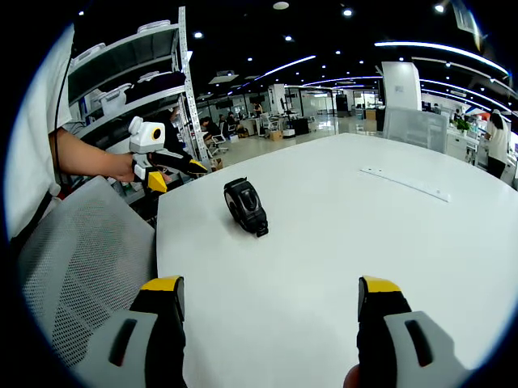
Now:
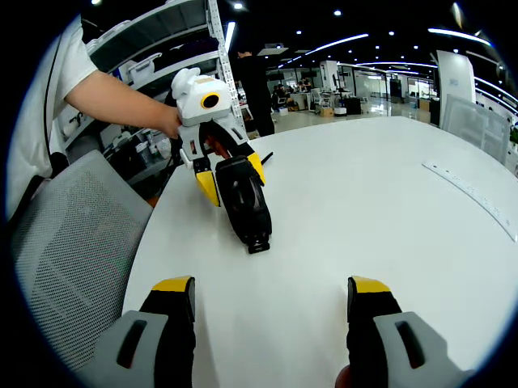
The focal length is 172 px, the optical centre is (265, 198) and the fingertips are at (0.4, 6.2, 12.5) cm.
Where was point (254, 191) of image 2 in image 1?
[256, 198]
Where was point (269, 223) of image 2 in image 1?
[265, 223]
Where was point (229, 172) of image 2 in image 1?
[240, 187]
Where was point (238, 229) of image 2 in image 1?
[248, 228]
